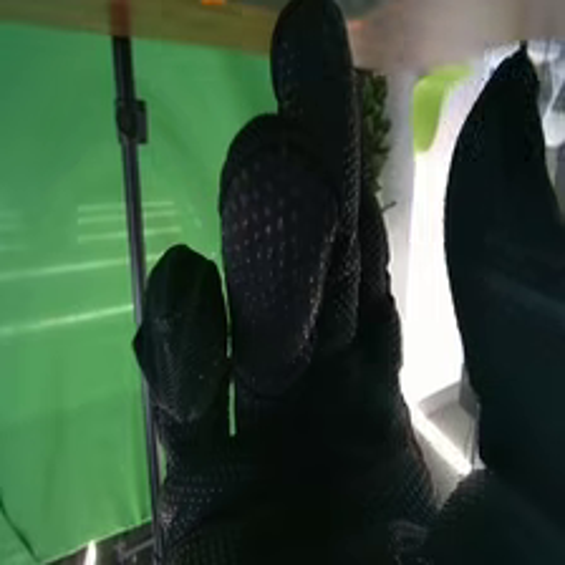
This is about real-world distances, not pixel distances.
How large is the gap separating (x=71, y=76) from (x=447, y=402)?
3.501 m

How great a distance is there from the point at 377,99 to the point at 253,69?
193.0 centimetres

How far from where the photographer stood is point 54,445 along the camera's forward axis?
1117 millimetres

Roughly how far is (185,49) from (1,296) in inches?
31.78

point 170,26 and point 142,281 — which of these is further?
point 142,281

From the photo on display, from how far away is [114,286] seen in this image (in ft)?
3.726

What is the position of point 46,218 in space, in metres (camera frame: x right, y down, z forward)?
(-0.852, -0.126, 1.008)

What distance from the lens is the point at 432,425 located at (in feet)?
9.535

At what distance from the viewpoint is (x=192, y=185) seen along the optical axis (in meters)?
1.149

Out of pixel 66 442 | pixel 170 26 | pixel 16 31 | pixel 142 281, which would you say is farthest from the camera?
pixel 66 442

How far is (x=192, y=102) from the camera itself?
43.38 inches

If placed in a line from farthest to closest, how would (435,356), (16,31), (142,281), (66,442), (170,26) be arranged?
(435,356) > (66,442) > (16,31) > (142,281) > (170,26)

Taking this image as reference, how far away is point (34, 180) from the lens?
0.978 metres

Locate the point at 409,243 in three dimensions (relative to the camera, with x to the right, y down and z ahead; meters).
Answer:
(1.278, -0.215, 2.919)

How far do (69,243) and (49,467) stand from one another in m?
0.519

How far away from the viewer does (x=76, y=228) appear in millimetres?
1051

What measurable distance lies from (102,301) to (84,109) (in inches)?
16.01

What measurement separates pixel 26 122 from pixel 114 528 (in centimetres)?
98.2

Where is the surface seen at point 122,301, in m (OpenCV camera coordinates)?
(-0.666, 0.048, 1.158)

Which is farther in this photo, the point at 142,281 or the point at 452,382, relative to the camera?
the point at 452,382

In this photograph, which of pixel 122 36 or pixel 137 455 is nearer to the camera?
pixel 122 36

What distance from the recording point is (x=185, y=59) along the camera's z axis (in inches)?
42.10

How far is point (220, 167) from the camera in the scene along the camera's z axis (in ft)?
3.865
